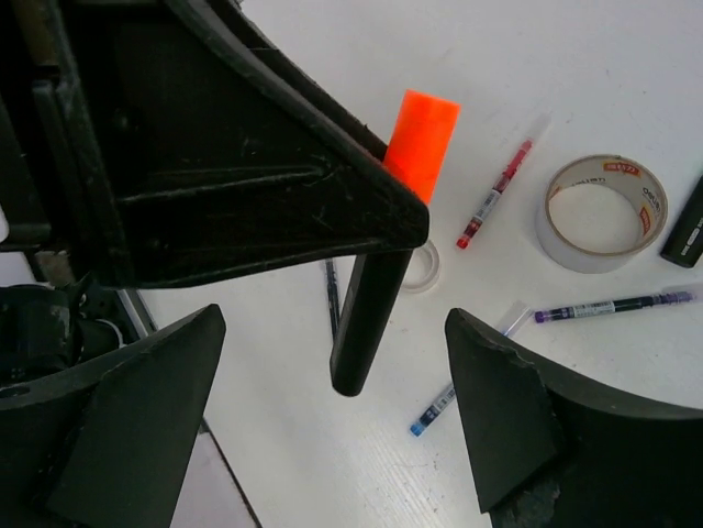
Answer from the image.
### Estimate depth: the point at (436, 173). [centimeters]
I'd estimate 12.2 centimeters.

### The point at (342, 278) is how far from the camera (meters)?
That's 0.410 meters.

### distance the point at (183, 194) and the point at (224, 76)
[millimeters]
Somewhere around 28 millimeters.

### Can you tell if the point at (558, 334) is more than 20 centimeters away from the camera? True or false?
true

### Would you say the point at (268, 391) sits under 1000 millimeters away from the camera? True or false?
true

